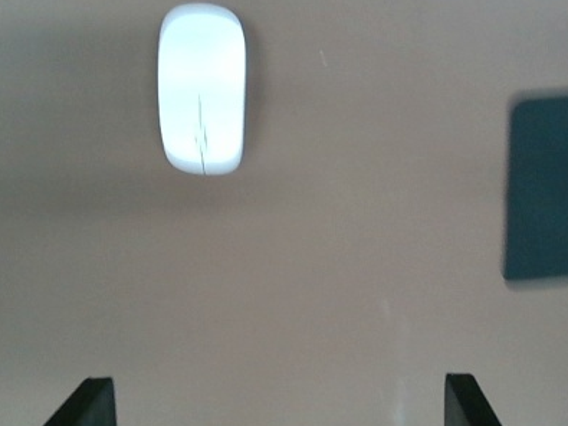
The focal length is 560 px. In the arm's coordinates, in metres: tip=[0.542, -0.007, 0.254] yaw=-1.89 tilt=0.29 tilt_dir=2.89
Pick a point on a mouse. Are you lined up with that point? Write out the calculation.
Mouse: pixel (203, 42)
Spot straight below the gripper: (295, 126)
Offset right in the image ≈ -0.059 m
Offset up in the image ≈ 0.064 m
Image right, in the arm's axes = (cos(yaw), sin(yaw)) = (cos(-1.89), sin(-1.89)) = (-0.314, -0.949)
Image up, in the arm's axes = (-sin(yaw), cos(yaw)) = (0.949, -0.314)
Move = offset right × image right + offset up × image up = -0.059 × (-0.314, -0.949) + 0.064 × (0.949, -0.314) = (0.079, 0.036) m
Goal = tip + move = (0.542, -0.007) + (0.079, 0.036) = (0.621, 0.029) m
Distance to move = √(0.079² + 0.036²) = 0.087 m
Lined up (within 0.02 m)? 0.087 ≥ 0.02, so no
